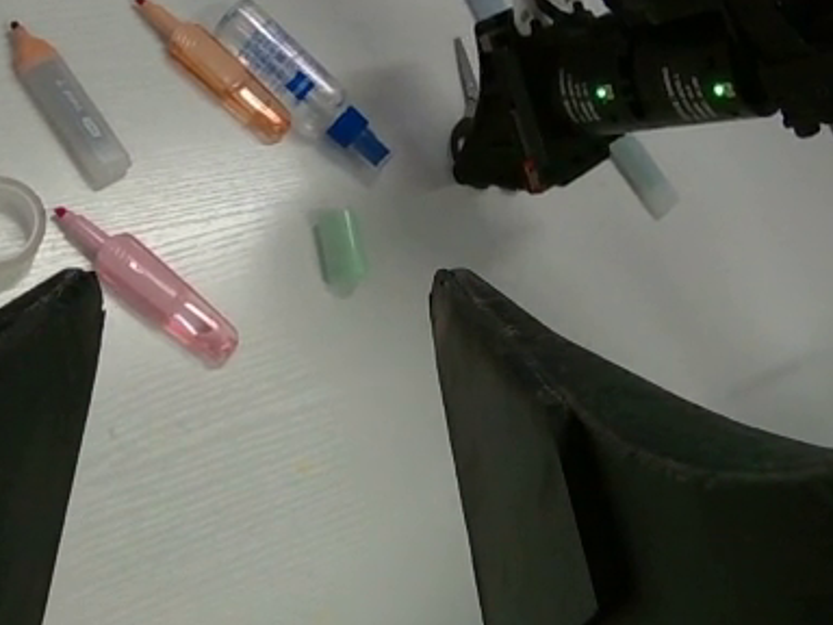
forward reach from the fingertips to the orange marker located at (191, 46) (centimeters) ... 29
sideways alignment to the orange marker located at (191, 46) (centimeters; count right as positive) ... -5
